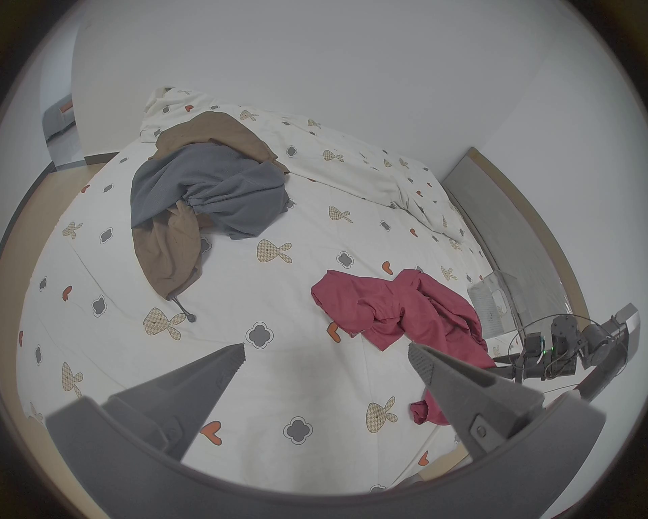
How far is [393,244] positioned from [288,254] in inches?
13.80

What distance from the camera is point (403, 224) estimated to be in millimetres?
648

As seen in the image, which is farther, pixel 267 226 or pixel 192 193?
pixel 267 226

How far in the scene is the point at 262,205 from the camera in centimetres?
35.8

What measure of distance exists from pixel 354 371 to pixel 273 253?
300 mm

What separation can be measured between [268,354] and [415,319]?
306 millimetres

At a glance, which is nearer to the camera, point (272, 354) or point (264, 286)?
point (272, 354)

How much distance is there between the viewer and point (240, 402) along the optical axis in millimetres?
212

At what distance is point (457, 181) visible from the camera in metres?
1.078

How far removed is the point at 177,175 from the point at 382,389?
55.9 cm

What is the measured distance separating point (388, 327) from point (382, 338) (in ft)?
0.083

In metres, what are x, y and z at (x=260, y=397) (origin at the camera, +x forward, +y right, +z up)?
(0.227, -0.102, -0.220)

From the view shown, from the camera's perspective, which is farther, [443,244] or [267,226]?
[443,244]

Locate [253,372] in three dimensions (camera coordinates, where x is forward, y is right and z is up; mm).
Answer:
(246, -116, -184)

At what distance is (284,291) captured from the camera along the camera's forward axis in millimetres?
346

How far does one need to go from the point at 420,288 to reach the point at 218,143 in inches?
22.54

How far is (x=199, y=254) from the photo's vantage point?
1.032 ft

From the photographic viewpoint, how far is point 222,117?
1.096 ft

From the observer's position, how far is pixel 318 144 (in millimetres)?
619

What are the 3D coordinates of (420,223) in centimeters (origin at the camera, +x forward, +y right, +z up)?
(70.0, 42.3, 16.3)

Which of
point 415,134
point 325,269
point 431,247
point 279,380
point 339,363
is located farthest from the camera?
point 415,134

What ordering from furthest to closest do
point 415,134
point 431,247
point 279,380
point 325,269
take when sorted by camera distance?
1. point 415,134
2. point 431,247
3. point 325,269
4. point 279,380

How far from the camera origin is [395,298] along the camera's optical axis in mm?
342
